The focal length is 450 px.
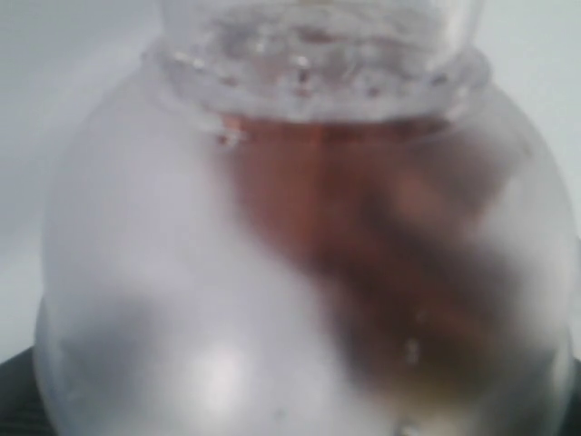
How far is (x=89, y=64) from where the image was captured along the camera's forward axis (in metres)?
0.315

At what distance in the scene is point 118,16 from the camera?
12.43 inches

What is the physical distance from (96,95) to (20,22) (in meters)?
0.063

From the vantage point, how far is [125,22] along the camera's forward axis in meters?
0.318

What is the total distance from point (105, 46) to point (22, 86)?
0.061 meters

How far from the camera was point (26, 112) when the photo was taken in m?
0.308

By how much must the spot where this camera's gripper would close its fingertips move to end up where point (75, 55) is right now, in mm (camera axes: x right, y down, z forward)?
(-149, -130, 192)

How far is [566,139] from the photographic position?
0.397m

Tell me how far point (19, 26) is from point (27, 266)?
16.7 centimetres

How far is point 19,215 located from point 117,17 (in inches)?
6.14

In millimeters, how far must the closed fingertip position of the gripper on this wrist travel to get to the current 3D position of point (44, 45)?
282

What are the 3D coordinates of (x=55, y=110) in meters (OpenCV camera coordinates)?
(-0.162, -0.061, 0.314)

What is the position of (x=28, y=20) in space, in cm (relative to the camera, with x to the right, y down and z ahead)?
(-17.2, -11.7, 29.8)

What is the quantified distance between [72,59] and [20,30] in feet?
0.112

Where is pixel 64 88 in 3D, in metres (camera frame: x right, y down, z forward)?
(-0.156, -0.076, 0.313)

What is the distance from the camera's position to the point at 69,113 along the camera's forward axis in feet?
1.039

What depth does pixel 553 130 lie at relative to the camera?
0.397m

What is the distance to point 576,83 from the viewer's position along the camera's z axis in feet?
1.100

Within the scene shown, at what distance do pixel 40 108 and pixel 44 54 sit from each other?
0.036 m

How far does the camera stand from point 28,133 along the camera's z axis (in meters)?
0.311
